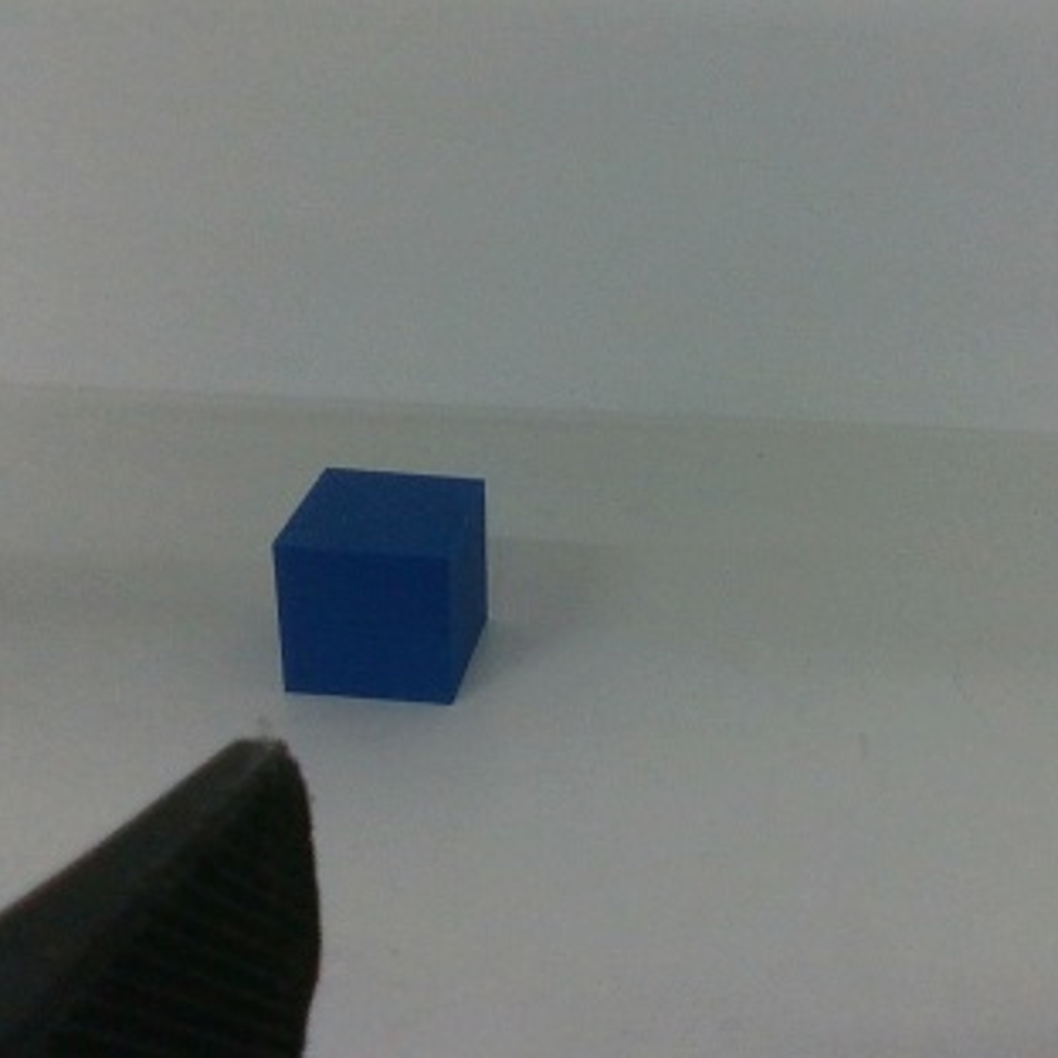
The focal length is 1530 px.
The blue cube @ (381, 584) measures 6.5 cm across.
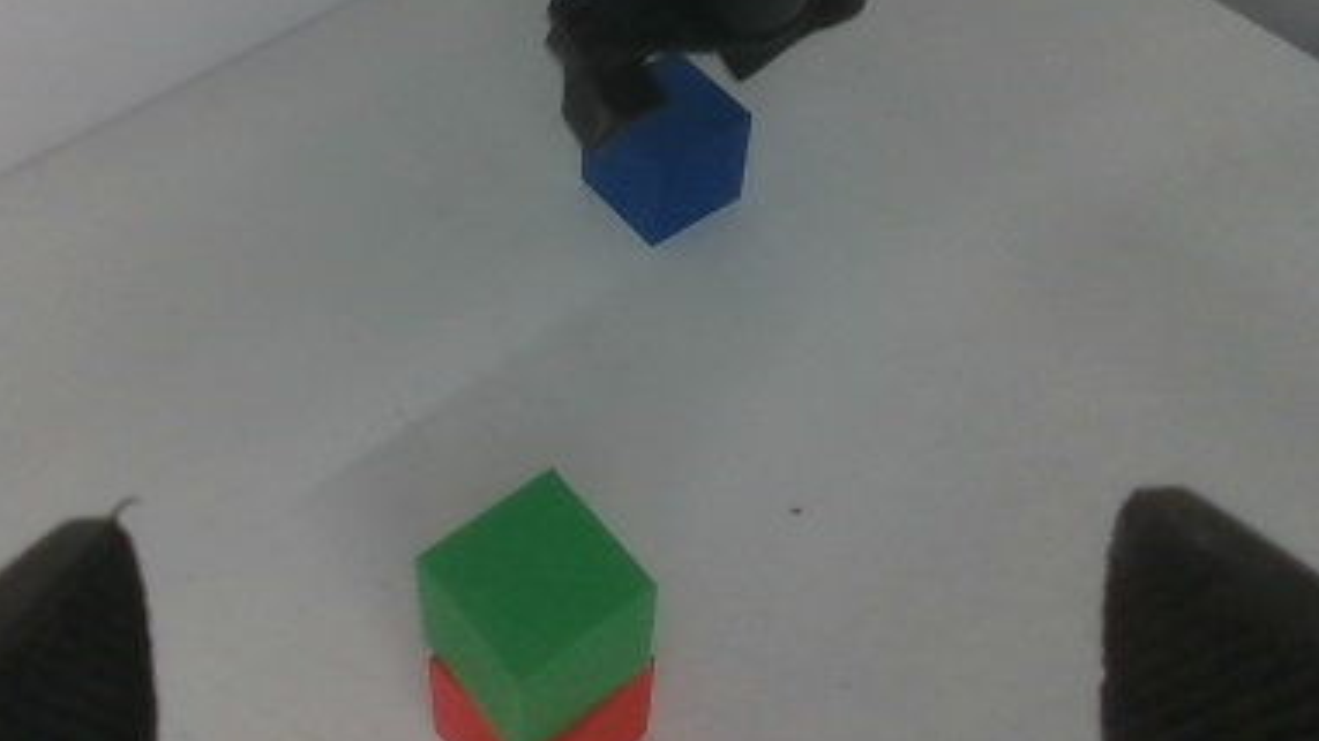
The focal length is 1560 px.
The green cube @ (541, 597) measures 6.3 cm across.
